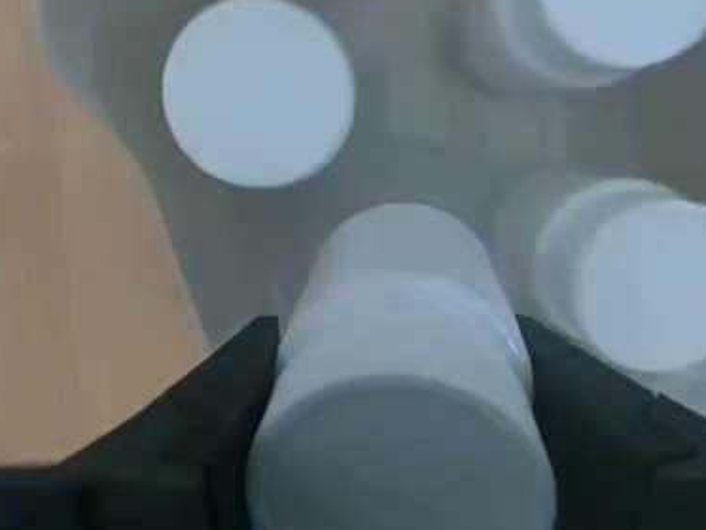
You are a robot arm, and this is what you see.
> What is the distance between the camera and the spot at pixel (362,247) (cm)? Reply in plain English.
Looking through the camera, the spot at pixel (362,247) is about 10.9 cm away.
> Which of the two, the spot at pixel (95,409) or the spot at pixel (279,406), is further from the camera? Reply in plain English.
Depth comparison of the spot at pixel (95,409) and the spot at pixel (279,406): the farther is the spot at pixel (95,409).
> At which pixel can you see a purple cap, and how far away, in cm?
I don't see the purple cap anywhere in the frame.
